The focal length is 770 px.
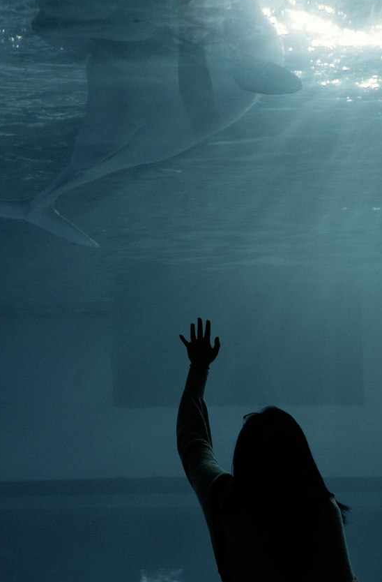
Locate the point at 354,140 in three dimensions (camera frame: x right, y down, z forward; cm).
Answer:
(275, -253, 1274)

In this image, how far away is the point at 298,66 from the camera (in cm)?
927

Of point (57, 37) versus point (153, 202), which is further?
point (153, 202)

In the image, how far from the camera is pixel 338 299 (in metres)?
28.7

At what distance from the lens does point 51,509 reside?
2684 centimetres

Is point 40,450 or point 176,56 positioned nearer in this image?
point 176,56

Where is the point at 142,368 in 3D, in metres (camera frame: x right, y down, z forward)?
(-1.63, 2.61, 26.37)

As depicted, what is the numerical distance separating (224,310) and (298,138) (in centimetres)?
1861

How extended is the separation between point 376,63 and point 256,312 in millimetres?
21657

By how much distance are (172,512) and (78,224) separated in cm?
1318

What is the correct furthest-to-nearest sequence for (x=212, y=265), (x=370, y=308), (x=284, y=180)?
(x=370, y=308)
(x=212, y=265)
(x=284, y=180)

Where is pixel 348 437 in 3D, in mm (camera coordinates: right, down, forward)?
(6566, 6073, 32180)

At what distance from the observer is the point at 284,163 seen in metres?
14.0

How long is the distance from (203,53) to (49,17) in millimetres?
1672

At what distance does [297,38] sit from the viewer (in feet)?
27.4

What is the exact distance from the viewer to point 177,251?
23333 millimetres

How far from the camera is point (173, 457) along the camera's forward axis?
29.8 meters

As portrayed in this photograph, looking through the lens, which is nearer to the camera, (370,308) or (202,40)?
(202,40)

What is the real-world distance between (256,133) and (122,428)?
18611 millimetres

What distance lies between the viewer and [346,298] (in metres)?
28.8

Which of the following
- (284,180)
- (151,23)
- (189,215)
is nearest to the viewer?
(151,23)

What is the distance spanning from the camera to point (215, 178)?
14.9 m

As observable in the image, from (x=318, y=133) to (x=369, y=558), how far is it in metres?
19.1
